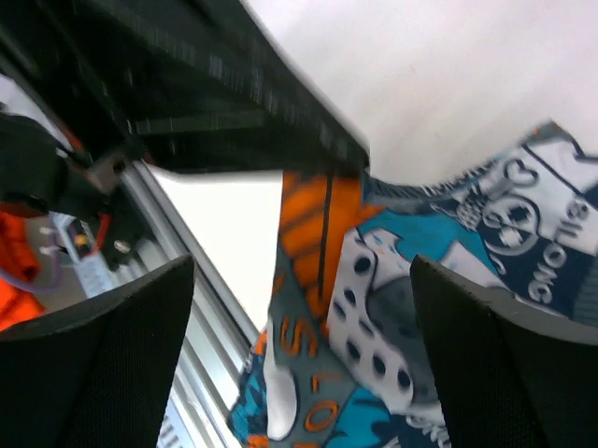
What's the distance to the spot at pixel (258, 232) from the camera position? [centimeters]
36.5 cm.

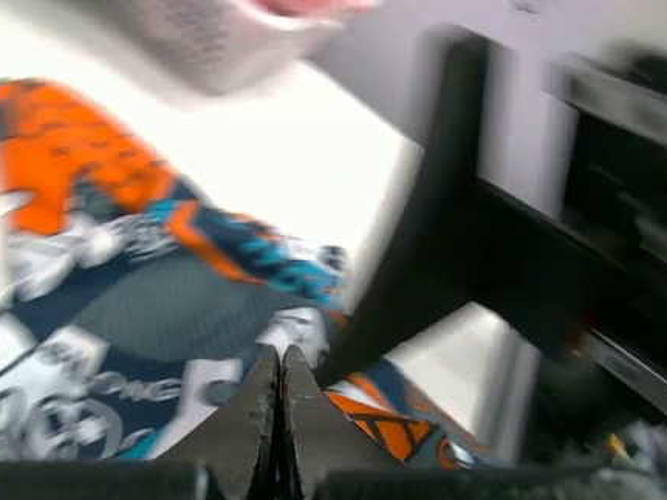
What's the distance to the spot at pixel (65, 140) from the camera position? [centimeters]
36.5 cm.

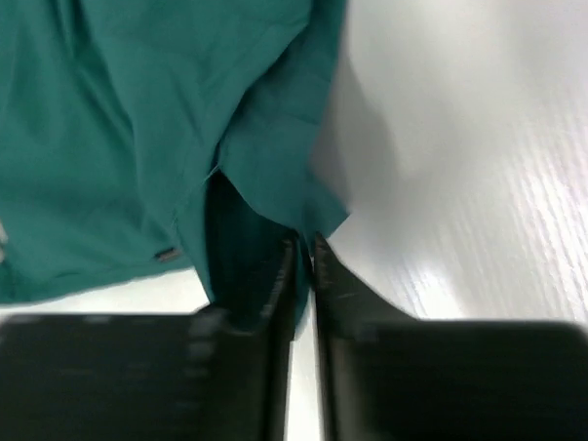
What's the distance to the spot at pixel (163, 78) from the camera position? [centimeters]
22.8 cm.

